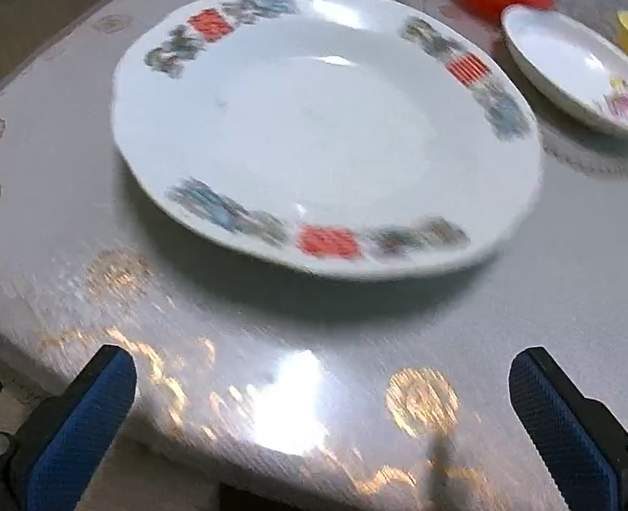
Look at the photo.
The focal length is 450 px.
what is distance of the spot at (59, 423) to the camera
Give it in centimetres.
It's roughly 7.5 cm from the lens.

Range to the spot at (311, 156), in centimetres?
Maybe 21.4 cm.

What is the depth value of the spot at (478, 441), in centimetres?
I'd estimate 15.6 cm.

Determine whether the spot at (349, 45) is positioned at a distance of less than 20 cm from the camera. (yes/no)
no

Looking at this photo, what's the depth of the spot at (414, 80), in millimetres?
That's 237 mm.

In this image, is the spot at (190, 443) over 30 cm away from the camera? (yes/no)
no

